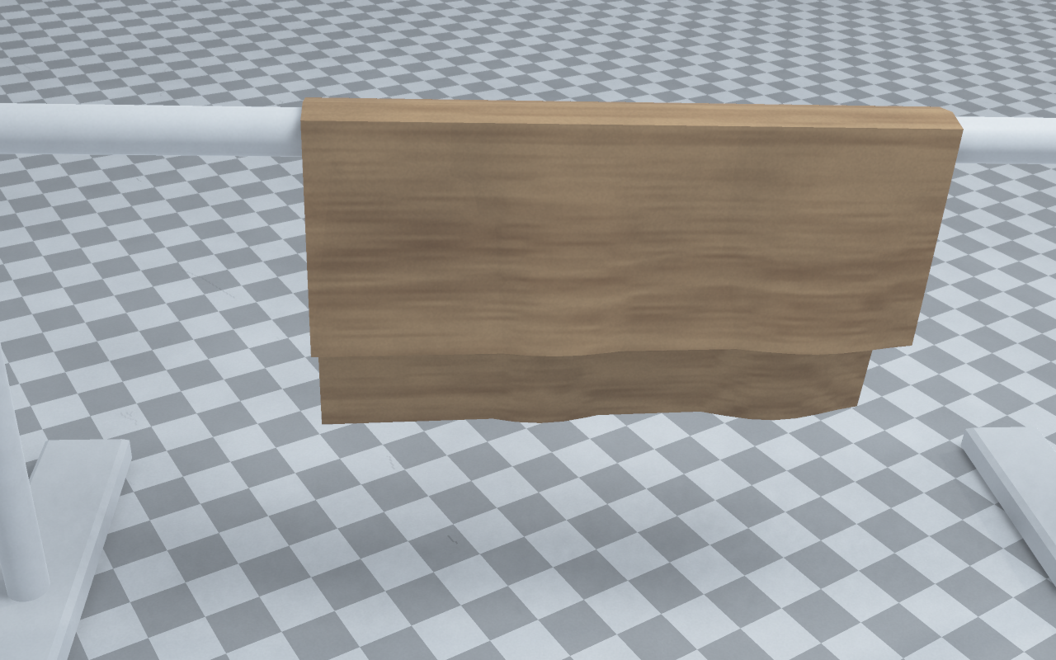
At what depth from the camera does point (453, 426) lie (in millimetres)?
477

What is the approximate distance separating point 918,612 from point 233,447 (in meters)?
0.26

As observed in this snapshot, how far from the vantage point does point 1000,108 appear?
0.84 m

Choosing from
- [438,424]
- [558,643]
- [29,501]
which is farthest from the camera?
[438,424]

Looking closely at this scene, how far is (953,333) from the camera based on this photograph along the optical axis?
0.56 m

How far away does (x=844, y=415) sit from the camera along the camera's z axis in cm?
49.7

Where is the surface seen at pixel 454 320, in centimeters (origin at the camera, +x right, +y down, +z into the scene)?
(-2.0, -0.3, 32.3)

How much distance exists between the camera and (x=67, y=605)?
1.202 feet

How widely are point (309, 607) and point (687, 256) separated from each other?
0.559 ft

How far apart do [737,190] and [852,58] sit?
0.66 meters

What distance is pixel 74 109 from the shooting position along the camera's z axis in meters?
0.29

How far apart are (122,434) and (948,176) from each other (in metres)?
0.32

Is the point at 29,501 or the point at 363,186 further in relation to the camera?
the point at 29,501

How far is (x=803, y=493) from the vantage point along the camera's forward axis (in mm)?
451

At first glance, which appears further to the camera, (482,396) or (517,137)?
(482,396)

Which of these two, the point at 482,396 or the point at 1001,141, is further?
the point at 482,396

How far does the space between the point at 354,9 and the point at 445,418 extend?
0.68 m

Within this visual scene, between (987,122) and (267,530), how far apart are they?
26.7 centimetres

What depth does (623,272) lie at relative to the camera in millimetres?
321

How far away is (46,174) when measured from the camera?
666 millimetres

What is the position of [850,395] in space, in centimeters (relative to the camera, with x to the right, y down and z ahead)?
(10.3, 2.1, 38.1)

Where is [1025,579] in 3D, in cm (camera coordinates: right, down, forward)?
(17.3, 8.7, 41.5)

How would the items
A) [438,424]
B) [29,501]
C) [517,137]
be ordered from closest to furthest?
[517,137]
[29,501]
[438,424]
